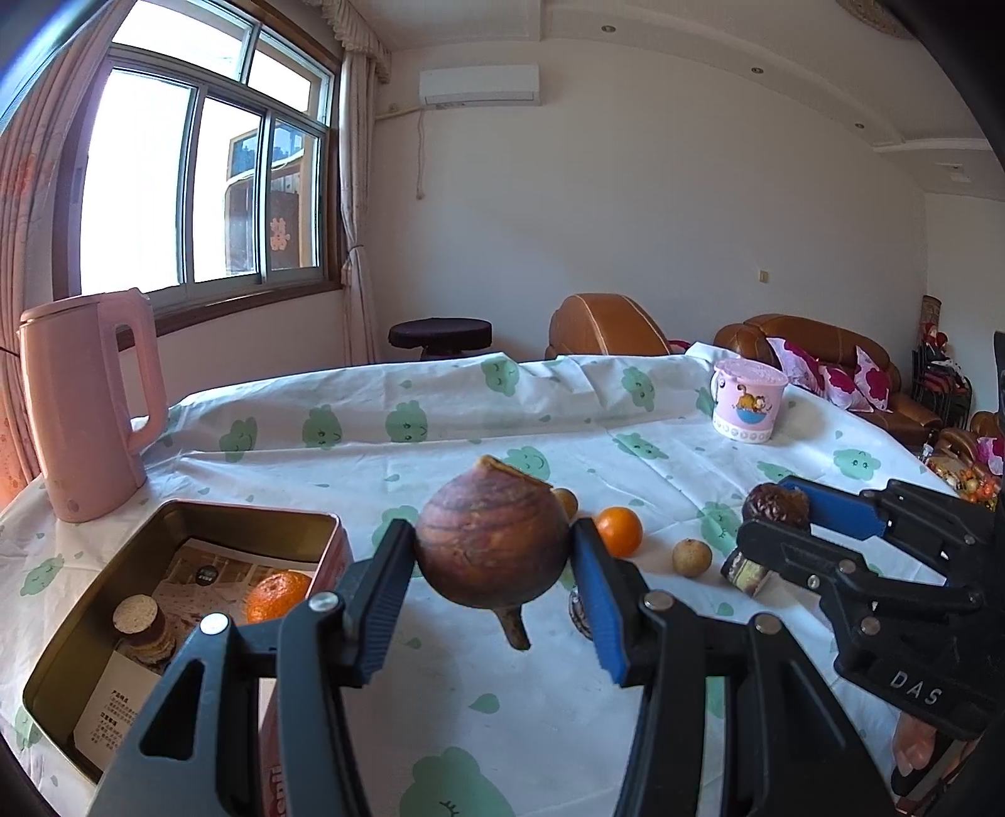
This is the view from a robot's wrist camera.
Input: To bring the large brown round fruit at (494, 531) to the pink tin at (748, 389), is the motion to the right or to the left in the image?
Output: right
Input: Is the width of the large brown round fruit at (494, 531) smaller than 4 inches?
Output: yes
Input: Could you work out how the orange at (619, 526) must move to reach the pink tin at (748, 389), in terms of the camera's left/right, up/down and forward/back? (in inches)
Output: 8.5 inches right, 4.2 inches up, 5.6 inches forward
